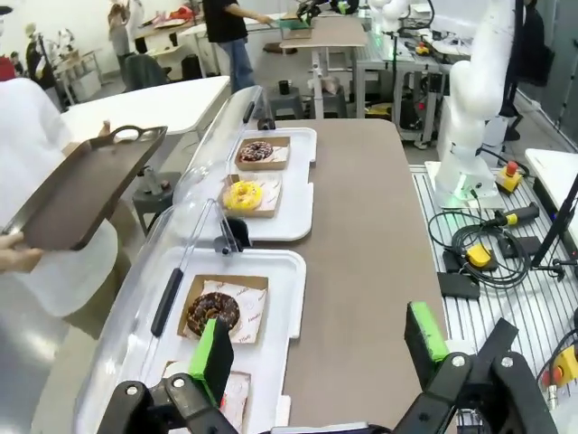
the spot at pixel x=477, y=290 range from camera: 68.1 centimetres
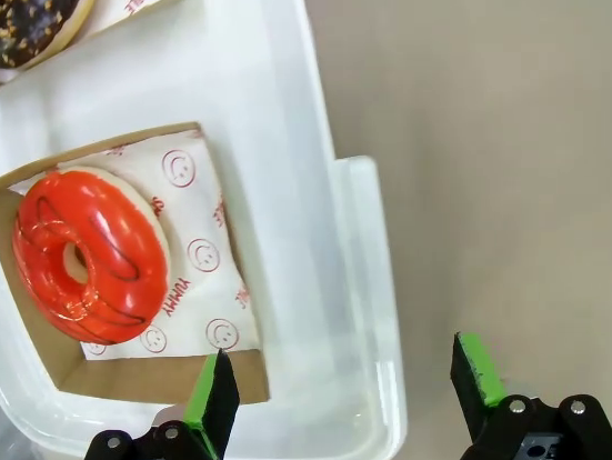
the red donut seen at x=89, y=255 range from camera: 16.1 centimetres
